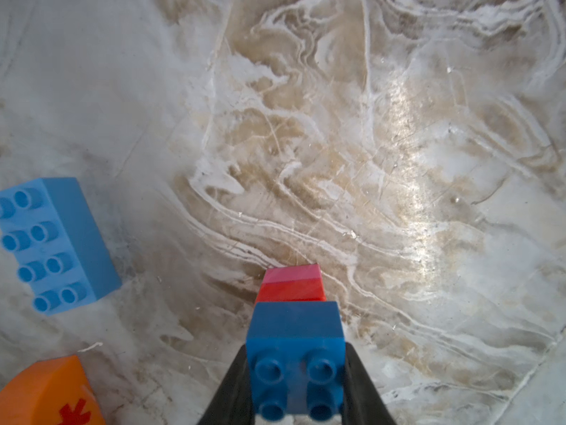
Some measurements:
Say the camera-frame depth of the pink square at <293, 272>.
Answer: About 12.9 centimeters
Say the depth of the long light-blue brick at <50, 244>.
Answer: About 13.2 centimeters
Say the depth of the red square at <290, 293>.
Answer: About 10.8 centimeters
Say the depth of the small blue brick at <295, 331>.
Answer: About 7.7 centimeters
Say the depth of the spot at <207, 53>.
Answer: About 12.7 centimeters
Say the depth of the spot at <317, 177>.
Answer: About 13.1 centimeters
